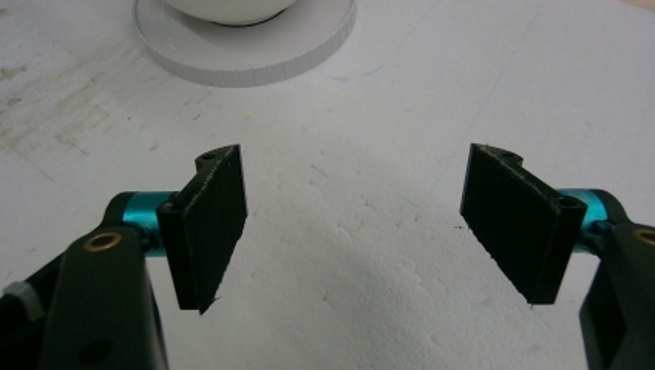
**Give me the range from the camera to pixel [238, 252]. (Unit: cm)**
17.0 centimeters

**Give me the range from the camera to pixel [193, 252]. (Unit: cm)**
7.6 centimeters

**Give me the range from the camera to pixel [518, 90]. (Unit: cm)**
22.0 centimeters

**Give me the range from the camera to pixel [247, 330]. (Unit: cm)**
15.2 centimeters

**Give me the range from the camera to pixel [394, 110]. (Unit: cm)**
21.3 centimeters

